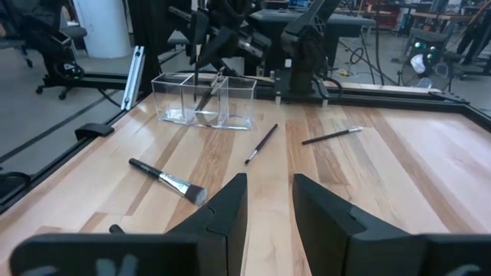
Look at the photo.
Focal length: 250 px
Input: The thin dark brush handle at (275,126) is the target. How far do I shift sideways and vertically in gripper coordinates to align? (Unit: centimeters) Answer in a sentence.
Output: It's 4.2 cm right and 8.6 cm down in the gripper's frame.
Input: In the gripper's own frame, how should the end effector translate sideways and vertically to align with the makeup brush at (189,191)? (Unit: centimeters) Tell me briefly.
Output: Move the gripper 7.9 cm left and 10.8 cm down.
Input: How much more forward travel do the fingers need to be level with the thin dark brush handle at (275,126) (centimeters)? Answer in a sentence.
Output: To be level with the thin dark brush handle at (275,126), the gripper must still advance 34.7 cm.
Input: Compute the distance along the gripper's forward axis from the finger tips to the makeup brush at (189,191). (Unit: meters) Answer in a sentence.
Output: The along-axis distance from the fingertips to the makeup brush at (189,191) works out to 0.162 m.
